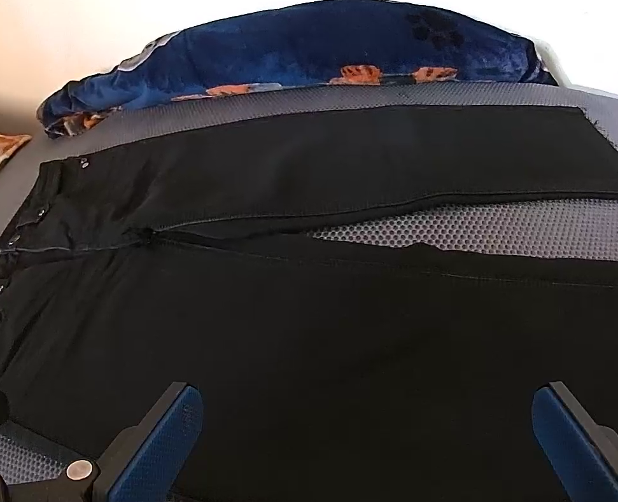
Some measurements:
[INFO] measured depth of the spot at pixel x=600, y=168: 12.9 inches
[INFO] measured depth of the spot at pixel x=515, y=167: 13.4 inches
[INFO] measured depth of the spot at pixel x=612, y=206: 11.5 inches
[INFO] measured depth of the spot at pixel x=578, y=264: 10.0 inches
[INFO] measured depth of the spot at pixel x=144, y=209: 14.2 inches
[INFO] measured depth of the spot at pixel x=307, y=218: 12.9 inches
